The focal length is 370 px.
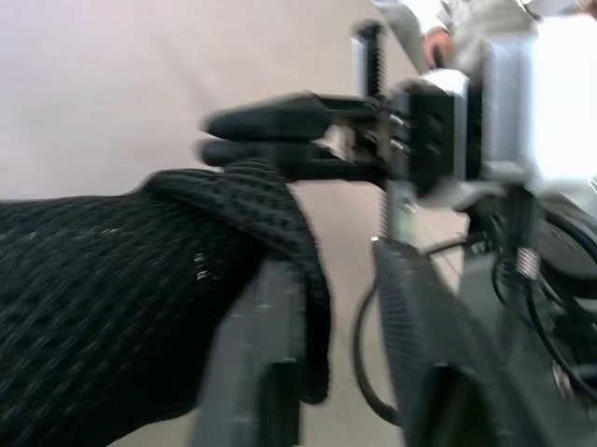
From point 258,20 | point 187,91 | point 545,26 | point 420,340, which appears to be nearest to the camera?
point 420,340

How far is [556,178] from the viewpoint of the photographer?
0.115m

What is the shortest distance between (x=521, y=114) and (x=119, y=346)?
128mm

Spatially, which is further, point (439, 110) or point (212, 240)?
point (439, 110)

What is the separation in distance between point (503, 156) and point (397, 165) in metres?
0.036

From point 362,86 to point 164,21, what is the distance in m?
0.127

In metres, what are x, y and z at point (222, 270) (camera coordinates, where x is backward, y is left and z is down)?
(-0.081, 0.017, 0.010)

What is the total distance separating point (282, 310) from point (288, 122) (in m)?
0.089

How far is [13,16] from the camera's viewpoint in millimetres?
152

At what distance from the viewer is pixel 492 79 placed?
0.372 feet

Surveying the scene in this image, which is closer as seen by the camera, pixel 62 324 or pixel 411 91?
pixel 62 324

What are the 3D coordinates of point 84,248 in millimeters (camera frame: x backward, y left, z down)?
(-84, 50, 5)

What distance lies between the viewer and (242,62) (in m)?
0.257

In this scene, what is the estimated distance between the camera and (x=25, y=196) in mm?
128

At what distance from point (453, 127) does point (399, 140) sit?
0.019m

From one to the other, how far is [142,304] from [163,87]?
0.510 feet

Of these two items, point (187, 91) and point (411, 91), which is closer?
point (411, 91)

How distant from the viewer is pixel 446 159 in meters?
0.133

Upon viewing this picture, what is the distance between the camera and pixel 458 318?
6.4 centimetres

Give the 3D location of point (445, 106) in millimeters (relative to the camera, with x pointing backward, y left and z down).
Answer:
(-127, -50, -41)

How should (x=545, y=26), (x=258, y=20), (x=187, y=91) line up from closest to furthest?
(x=545, y=26) → (x=187, y=91) → (x=258, y=20)

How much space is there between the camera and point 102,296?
0.252 feet

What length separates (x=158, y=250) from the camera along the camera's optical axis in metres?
0.080
